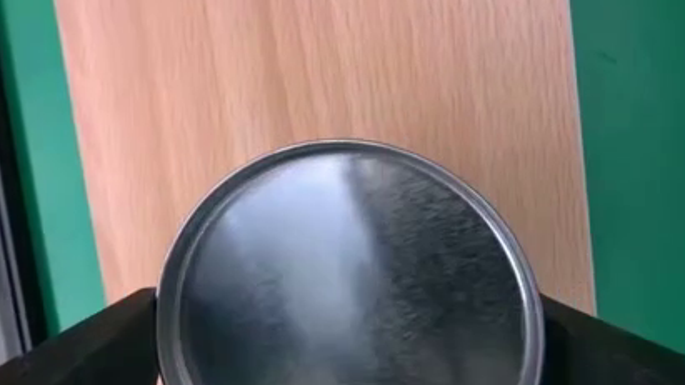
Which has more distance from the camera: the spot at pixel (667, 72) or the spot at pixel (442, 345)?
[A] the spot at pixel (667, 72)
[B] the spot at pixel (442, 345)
[A] the spot at pixel (667, 72)
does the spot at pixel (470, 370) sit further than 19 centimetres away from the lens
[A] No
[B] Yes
[A] No
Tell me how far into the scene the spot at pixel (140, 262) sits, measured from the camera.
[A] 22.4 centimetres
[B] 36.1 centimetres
[A] 22.4 centimetres
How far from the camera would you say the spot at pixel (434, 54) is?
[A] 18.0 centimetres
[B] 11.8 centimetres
[A] 18.0 centimetres
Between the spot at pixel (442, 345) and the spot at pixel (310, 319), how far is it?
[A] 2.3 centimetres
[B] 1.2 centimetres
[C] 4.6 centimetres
[A] 2.3 centimetres
